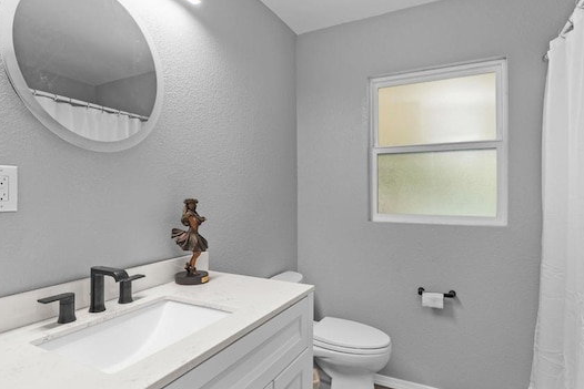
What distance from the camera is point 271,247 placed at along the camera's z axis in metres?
2.18

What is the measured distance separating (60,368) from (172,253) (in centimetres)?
76

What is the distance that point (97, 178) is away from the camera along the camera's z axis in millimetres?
1109

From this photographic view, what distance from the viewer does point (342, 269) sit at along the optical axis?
240 centimetres

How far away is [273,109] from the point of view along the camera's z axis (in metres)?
2.22

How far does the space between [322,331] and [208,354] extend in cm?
135

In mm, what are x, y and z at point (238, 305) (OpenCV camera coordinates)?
(-176, 359, 1070)

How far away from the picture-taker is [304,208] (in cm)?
252

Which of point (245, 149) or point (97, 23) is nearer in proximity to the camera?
point (97, 23)

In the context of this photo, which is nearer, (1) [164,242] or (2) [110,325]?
(2) [110,325]

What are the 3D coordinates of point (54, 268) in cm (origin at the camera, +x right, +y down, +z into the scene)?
(-72, 23, 98)

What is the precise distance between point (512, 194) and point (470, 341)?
2.99 feet

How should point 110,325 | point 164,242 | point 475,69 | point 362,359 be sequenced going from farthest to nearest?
point 475,69 → point 362,359 → point 164,242 → point 110,325

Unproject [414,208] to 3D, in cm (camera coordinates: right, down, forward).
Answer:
(82, 10, 232)

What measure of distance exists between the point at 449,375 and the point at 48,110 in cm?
246

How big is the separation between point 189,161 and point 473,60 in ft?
5.87

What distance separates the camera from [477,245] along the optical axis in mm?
2077

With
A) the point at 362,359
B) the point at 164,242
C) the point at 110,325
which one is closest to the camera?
the point at 110,325

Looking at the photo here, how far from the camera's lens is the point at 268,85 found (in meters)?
2.17

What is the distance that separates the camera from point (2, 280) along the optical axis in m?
0.86

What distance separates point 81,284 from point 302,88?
6.57 ft

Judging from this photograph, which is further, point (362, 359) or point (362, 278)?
point (362, 278)

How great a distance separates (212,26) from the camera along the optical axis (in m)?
1.66
